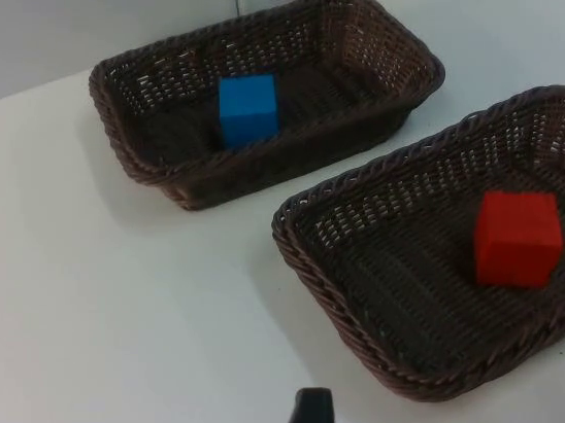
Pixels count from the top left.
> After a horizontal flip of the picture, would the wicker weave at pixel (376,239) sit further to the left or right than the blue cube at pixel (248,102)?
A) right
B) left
B) left
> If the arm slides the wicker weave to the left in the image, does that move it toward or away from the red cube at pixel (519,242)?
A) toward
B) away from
B) away from
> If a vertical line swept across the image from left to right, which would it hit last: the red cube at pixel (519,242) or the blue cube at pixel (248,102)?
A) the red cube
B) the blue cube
A) the red cube
